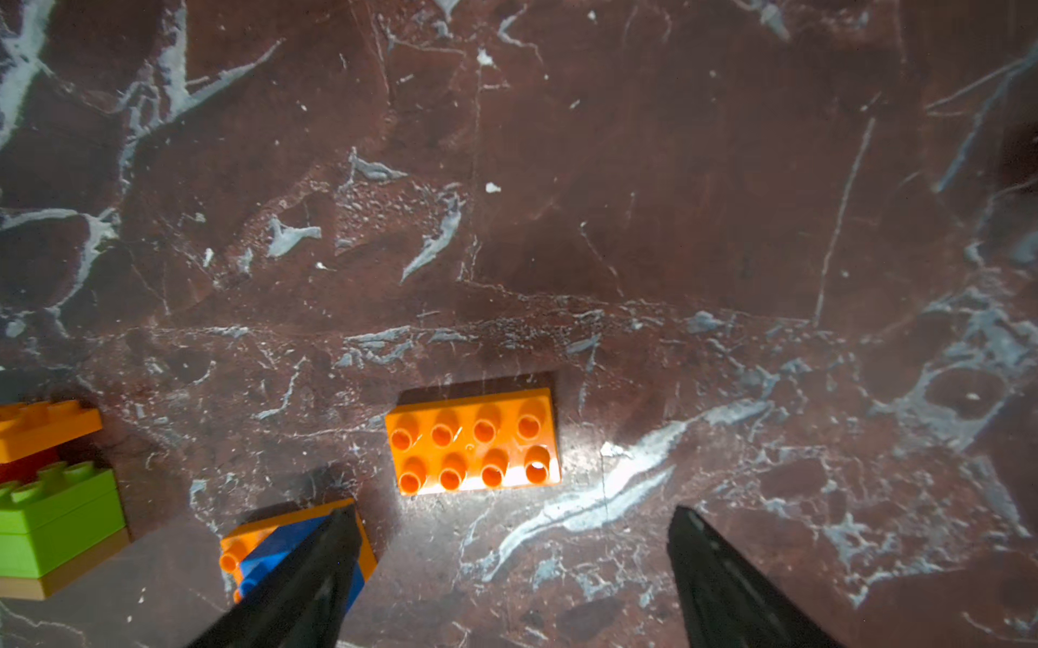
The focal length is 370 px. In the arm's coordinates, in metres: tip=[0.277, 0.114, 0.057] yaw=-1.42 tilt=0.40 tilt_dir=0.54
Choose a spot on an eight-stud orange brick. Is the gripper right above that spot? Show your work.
Eight-stud orange brick: at (473, 440)
Spot straight below the gripper: (528, 459)
Error right in the image ≈ -0.021 m
Error up in the image ≈ 0.004 m
Image right, in the arm's axes = (cos(yaw), sin(yaw)) = (cos(-1.42), sin(-1.42)) = (0.150, -0.989)
Image up, in the arm's axes = (-sin(yaw), cos(yaw)) = (0.989, 0.150)
Move = error right * image right + error up * image up = -0.021 * (0.150, -0.989) + 0.004 * (0.989, 0.150) = (0.001, 0.021) m
New position = tip + move = (0.277, 0.114) + (0.001, 0.021) = (0.278, 0.135) m
Length of the move = sqrt(0.001^2 + 0.021^2) = 0.021 m
Lined up (within 0.02 m)? 0.021 >= 0.02, so no
